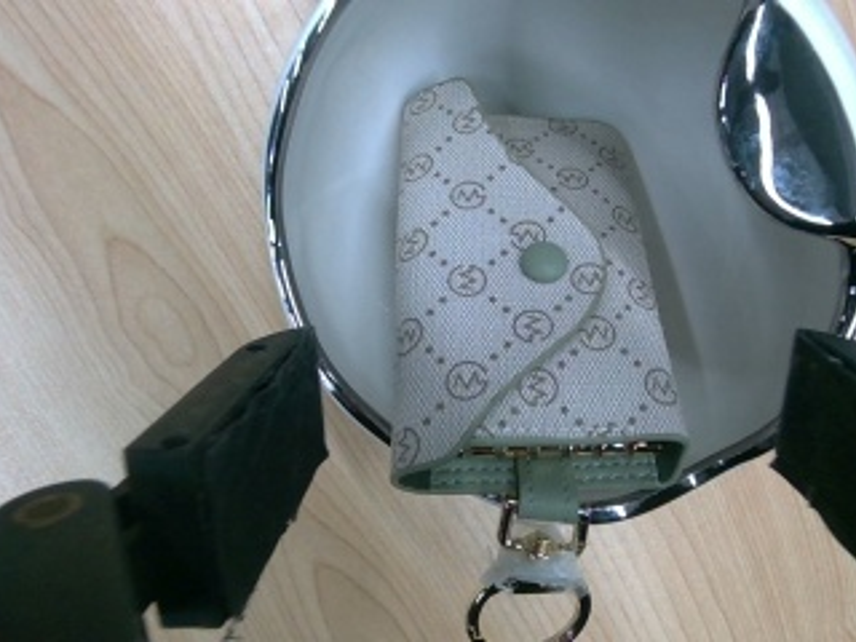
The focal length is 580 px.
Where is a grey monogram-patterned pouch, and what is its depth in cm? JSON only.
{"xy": [536, 418], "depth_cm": 11.8}
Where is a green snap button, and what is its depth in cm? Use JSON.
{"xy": [544, 258], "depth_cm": 13.0}
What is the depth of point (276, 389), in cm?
7.8
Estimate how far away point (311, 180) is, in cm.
13.4
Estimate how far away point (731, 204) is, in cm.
14.5
